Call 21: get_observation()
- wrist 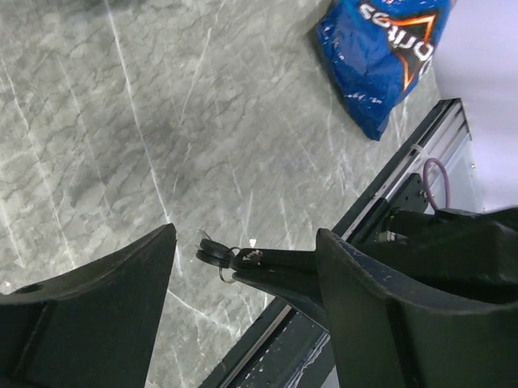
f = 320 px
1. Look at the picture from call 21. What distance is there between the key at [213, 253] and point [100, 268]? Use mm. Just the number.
101
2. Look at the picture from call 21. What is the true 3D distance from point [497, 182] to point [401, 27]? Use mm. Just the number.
430
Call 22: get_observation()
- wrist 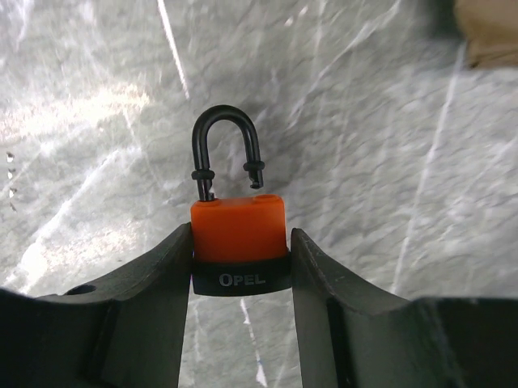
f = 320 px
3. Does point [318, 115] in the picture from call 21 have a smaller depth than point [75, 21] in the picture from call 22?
no
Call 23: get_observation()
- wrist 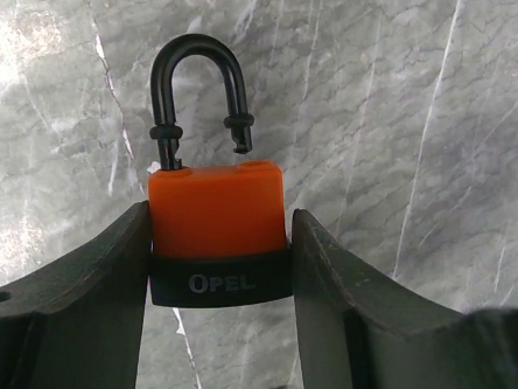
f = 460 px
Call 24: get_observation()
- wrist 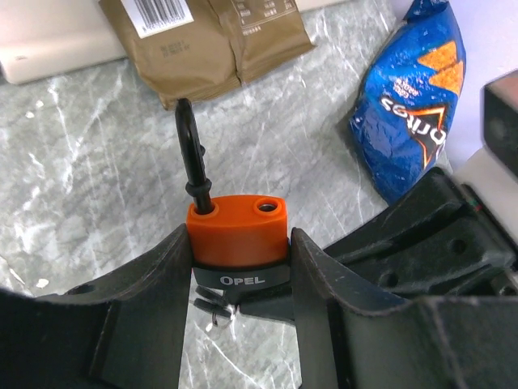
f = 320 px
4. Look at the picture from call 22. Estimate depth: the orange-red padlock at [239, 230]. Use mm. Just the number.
139
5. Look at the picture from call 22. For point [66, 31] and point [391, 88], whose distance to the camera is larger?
point [391, 88]
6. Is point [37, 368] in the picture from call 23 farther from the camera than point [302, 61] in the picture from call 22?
no
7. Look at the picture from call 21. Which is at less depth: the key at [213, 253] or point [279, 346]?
key at [213, 253]
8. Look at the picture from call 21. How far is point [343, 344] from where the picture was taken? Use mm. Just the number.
101
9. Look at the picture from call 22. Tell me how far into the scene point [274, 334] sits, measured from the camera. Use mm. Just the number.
242
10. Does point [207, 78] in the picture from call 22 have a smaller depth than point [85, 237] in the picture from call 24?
yes
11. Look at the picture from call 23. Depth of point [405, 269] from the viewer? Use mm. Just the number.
267
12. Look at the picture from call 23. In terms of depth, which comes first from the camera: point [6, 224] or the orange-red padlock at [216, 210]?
orange-red padlock at [216, 210]
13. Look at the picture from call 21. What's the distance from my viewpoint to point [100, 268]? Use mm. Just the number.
92
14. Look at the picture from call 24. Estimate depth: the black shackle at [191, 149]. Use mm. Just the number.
114
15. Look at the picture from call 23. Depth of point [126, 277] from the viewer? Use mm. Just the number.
106
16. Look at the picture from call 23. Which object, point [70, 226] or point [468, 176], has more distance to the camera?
point [468, 176]
